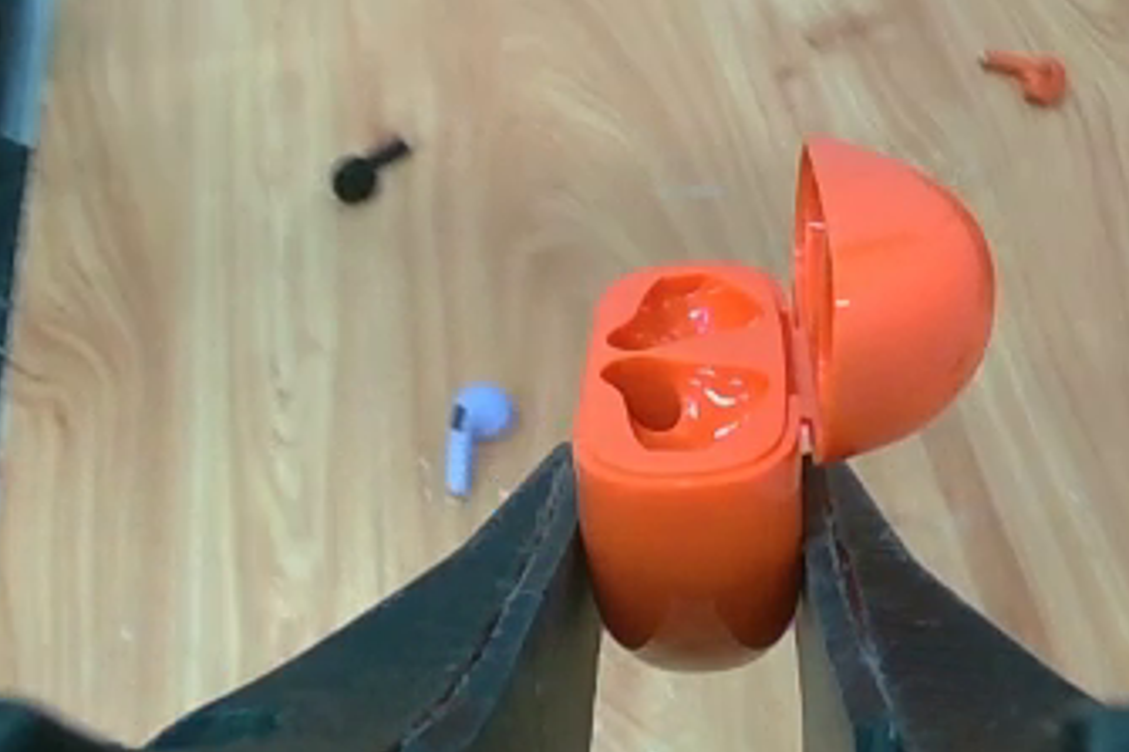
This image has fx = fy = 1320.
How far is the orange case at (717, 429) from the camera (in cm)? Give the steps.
True span ≈ 4.8 cm
Opposite edges: (596, 595), (910, 169)
Span in pixels = √((910 − 596)² + (595 − 169)²) = 529 px
Distance from the camera = focal length × true span / span in pixels = 1320 × 4.8 / 529 = 12.0 cm
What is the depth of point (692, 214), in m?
0.427
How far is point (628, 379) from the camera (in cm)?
12.6
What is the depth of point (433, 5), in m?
0.485
